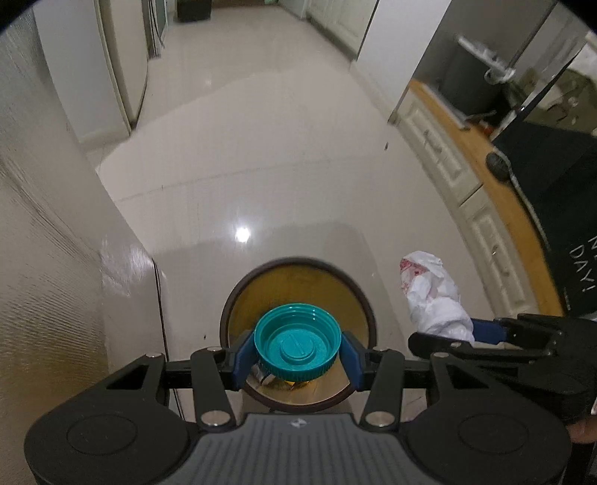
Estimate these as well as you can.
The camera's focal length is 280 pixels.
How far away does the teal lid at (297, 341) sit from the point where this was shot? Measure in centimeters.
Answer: Roughly 15.3 centimetres
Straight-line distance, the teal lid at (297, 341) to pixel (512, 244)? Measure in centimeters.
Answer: Roughly 83.3 centimetres
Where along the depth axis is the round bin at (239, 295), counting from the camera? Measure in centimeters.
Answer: Roughly 43.0 centimetres
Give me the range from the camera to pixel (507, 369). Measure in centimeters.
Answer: Roughly 10.2 centimetres
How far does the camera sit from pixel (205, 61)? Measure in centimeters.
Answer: Roughly 105.0 centimetres
